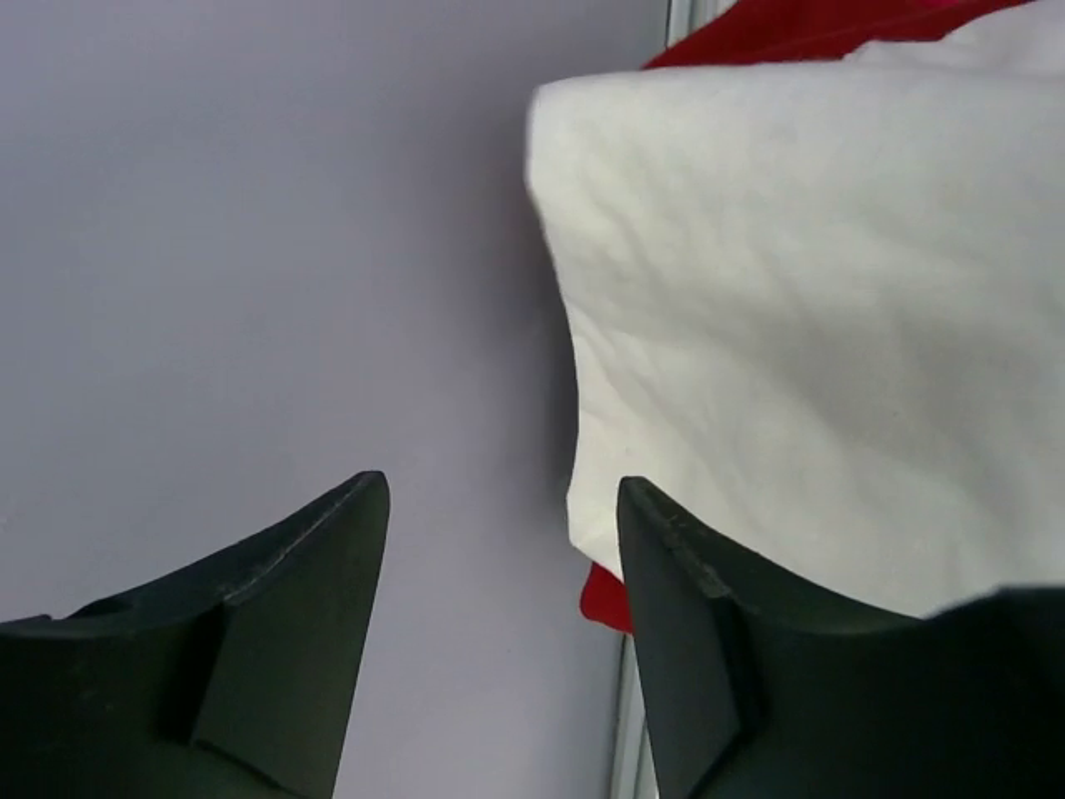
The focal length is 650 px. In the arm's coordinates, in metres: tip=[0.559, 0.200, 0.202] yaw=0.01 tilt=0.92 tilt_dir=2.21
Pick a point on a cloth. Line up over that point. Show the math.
Cloth: pixel (896, 575)
Going straight down, the gripper lands at: (693, 416)
Gap right in the image ≈ 0.070 m
Gap up in the image ≈ -0.038 m
Image right, in the arm's axes = (cos(yaw), sin(yaw)) = (cos(0.01), sin(0.01)) = (1.000, 0.010)
Image up, in the arm's axes = (-sin(yaw), cos(yaw)) = (-0.010, 1.000)
Move = gap right · image right + gap up · image up = 0.070 · (1.000, 0.010) + (-0.038) · (-0.010, 1.000) = (0.070, -0.037) m
Goal = tip + move = (0.559, 0.200) + (0.070, -0.037) = (0.629, 0.163) m
Length of the move = √(0.070² + (-0.037)²) = 0.079 m
Lined up before moving (within 0.02 m)? 0.079 ≥ 0.02, so no
